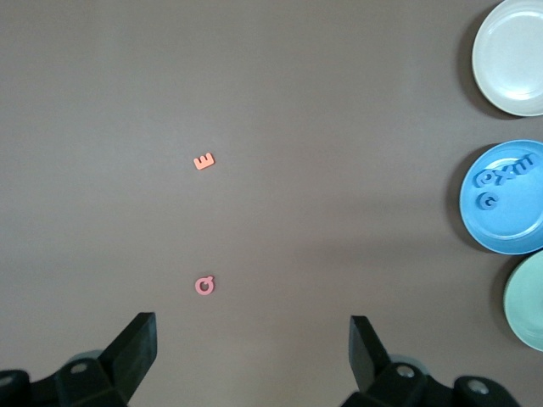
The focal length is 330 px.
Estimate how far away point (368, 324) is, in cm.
13.8
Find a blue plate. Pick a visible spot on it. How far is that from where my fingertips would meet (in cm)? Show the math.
Where the fingertips would meet: at (253, 331), depth ≈ 16.4 cm
Blue plate: at (502, 186), depth ≈ 57.7 cm
Ahead = object depth − fingertip depth = 57.7 − 16.4 = 41.3 cm
Right of the fingertips ≈ 41.5 cm
Down from the fingertips ≈ -10.0 cm
Distance = √(ahead² + right² + down²) = √(41.3² + 41.5² + (-10.0)²) = 59.4 cm
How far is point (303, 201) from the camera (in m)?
0.59
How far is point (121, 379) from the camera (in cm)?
11.8
